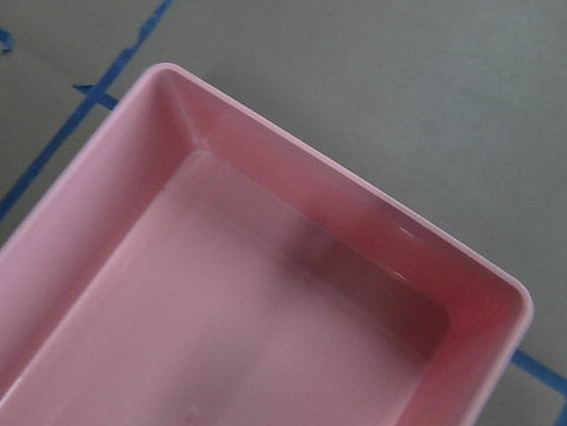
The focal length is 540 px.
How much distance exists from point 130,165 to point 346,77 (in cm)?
18.0

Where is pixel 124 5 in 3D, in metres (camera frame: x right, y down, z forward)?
(-0.129, -0.169, 0.438)

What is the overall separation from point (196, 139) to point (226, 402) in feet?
0.60

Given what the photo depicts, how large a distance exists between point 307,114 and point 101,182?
0.538 feet

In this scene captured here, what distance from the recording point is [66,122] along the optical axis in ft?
1.36

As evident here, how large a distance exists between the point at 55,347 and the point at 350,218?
21.9 centimetres

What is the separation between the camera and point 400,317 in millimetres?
368

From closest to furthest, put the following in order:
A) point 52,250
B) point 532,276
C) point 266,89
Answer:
point 52,250 < point 532,276 < point 266,89

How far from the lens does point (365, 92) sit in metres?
0.41

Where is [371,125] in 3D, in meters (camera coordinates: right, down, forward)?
(0.067, -0.066, 0.404)

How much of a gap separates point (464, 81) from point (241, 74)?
172 mm

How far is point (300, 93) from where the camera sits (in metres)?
0.41

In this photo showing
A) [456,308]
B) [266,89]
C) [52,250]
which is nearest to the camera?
[52,250]

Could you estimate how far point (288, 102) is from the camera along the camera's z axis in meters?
0.41

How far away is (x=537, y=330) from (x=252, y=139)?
9.18 inches

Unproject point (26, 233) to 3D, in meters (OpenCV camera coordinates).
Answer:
(-0.137, 0.011, 0.288)

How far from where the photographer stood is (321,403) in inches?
14.02

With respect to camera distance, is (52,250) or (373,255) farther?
(373,255)

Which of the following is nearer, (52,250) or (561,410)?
(52,250)

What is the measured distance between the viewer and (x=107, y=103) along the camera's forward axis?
417 mm

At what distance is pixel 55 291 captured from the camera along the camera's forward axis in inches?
13.67

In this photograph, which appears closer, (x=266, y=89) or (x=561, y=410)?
(x=561, y=410)

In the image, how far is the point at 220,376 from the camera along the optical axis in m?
0.36
